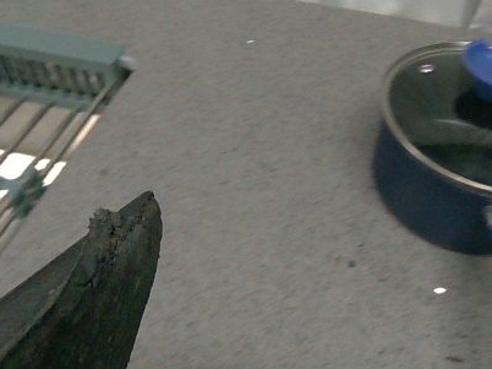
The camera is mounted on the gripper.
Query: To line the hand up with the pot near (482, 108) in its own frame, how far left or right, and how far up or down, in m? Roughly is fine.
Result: right 0.12, then down 0.11
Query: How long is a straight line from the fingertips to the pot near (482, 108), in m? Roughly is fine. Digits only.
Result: 0.31
